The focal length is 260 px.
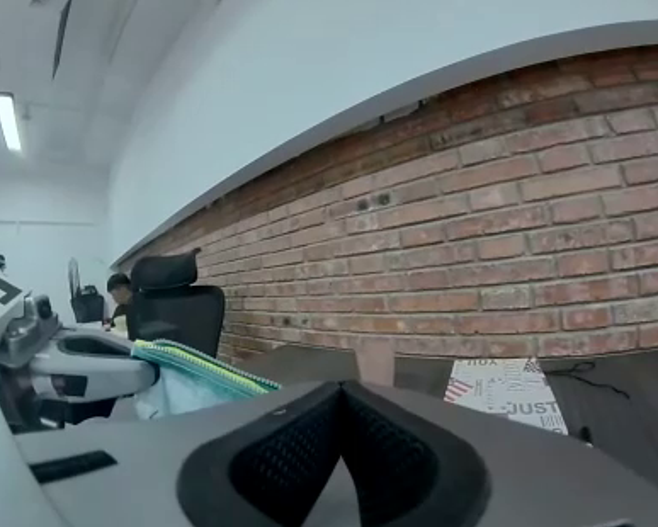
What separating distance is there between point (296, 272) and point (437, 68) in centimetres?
74.1

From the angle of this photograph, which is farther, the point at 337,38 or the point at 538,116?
the point at 337,38

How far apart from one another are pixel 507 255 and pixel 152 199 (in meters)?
2.093

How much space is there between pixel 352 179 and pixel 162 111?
183.4 centimetres

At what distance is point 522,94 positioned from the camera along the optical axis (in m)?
0.438

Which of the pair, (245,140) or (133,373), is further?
(245,140)

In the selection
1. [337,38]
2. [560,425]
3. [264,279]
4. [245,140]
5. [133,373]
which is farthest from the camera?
[264,279]

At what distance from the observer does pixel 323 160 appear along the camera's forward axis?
2.674ft

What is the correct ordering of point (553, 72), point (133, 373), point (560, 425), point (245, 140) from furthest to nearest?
point (245, 140) > point (553, 72) > point (560, 425) > point (133, 373)

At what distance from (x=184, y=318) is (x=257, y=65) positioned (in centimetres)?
102.9

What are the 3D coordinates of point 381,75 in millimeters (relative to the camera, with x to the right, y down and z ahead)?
(119, -447, 521)

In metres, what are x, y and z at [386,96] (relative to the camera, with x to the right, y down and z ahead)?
(0.134, -0.403, 0.541)

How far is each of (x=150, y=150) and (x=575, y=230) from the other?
8.215ft

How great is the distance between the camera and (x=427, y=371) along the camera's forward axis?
55.1 centimetres

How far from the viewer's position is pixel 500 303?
20.31 inches

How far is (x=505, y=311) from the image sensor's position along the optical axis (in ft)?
1.669

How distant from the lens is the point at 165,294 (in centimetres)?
96.5

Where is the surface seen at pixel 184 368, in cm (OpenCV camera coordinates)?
(-11.8, 8.5, 18.9)

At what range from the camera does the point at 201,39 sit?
1256mm

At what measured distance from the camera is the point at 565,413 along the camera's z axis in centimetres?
27.6

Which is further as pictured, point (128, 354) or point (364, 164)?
point (364, 164)

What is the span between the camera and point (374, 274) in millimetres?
720

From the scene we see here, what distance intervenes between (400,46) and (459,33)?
5.63 inches
